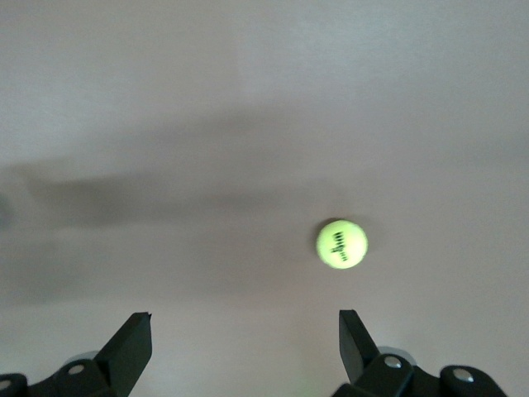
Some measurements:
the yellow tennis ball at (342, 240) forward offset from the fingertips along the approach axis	274 millimetres
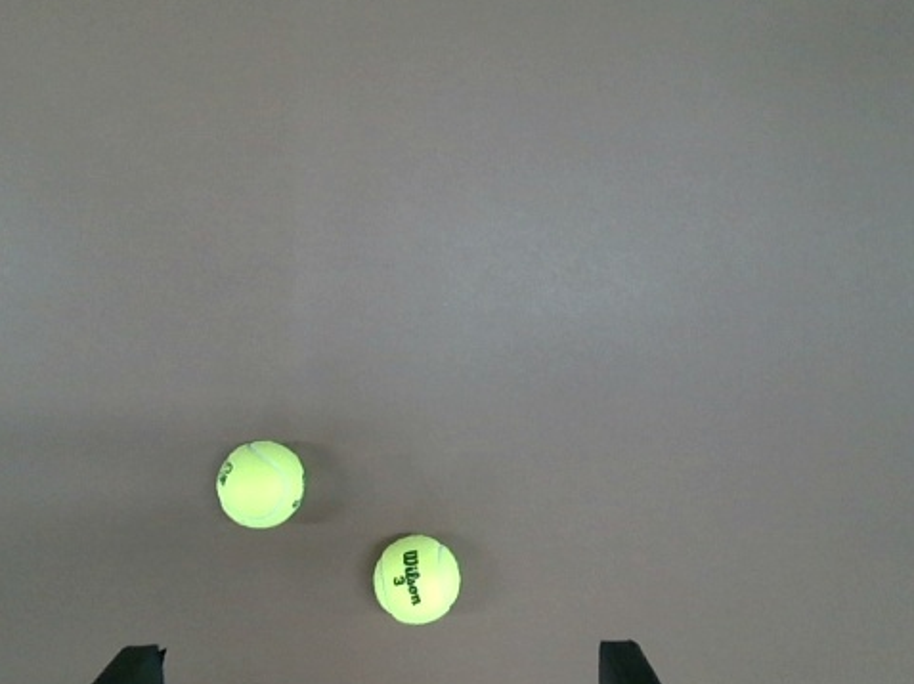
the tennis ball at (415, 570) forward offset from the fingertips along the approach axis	389 millimetres
